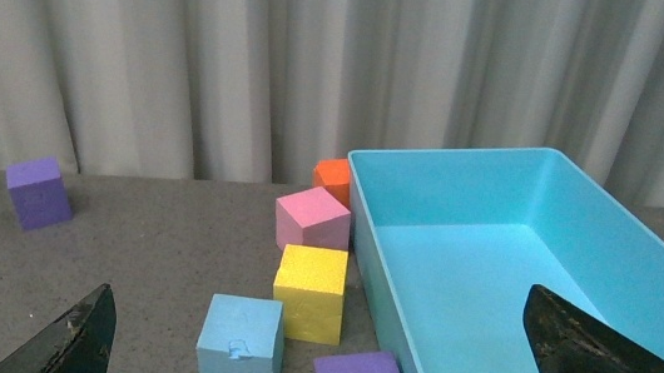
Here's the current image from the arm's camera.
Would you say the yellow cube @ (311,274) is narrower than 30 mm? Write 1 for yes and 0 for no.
0

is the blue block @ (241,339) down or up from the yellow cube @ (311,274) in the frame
down

